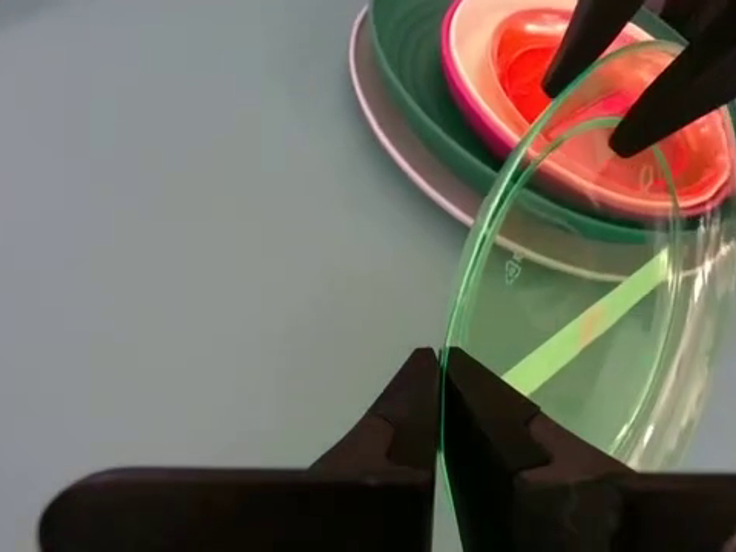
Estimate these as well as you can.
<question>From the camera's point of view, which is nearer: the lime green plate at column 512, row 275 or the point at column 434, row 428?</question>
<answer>The point at column 434, row 428</answer>
